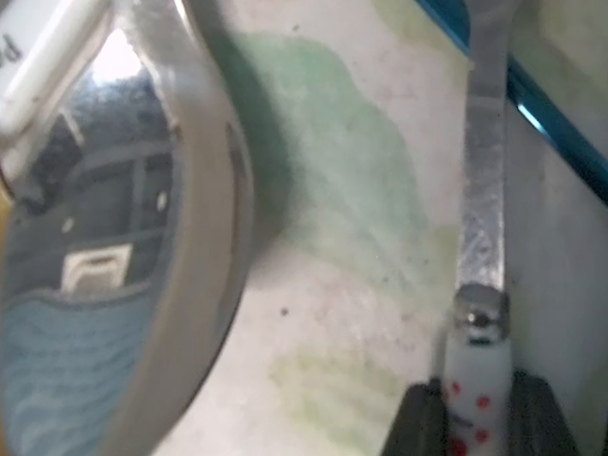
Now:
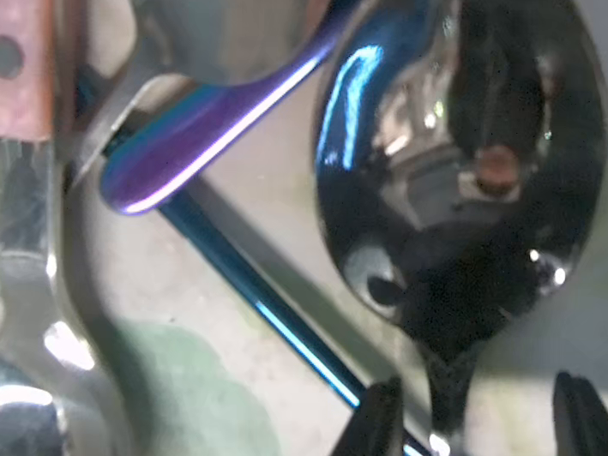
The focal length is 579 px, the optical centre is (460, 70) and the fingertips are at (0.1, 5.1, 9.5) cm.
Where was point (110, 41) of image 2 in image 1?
out of view
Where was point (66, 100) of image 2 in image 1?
out of view
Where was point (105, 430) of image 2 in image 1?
[218, 117]
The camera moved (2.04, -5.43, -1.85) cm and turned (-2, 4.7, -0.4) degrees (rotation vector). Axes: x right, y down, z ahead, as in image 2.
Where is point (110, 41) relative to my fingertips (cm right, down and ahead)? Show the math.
Same point in image 1: out of view, so can't triangulate
Depth ≈ 10.0 cm
Right of the camera = (x − centre x) × depth / focal length = (110 − 460) × 10.0 / 579 = -6.0 cm
Down from the camera = (y − centre y) × depth / focal length = (41 − 70) × 10.0 / 579 = -0.5 cm
Offset = (right, down, depth) − fingertips = (-6.0, -0.5, 10.0) − (0.1, 5.1, 9.5) = (-6.1, -5.6, 0.5) cm
Would the fingertips close on that exact spot? no
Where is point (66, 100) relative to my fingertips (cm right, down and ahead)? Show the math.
Same point in image 1: out of view, so can't triangulate
Depth ≈ 9.7 cm
Right of the camera = (x − centre x) × depth / focal length = (66 − 460) × 9.7 / 579 = -6.6 cm
Down from the camera = (y − centre y) × depth / focal length = (100 − 70) × 9.7 / 579 = 0.5 cm
Offset = (right, down, depth) − fingertips = (-6.6, 0.5, 9.7) − (0.1, 5.1, 9.5) = (-6.7, -4.6, 0.2) cm
Would the fingertips close on that exact spot? no
